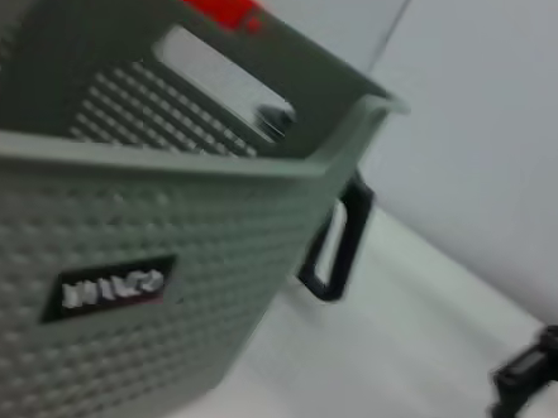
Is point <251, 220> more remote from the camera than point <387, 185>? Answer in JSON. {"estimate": false}
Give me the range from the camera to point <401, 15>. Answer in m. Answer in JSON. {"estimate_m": 0.927}
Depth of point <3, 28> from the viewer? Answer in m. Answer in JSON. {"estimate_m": 0.467}
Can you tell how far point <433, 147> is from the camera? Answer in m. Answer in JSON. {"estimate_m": 0.929}
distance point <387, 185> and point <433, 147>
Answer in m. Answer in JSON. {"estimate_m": 0.075}
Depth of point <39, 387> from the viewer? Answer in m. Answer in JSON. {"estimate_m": 0.272}
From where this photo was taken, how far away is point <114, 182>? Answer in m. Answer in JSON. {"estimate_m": 0.232}
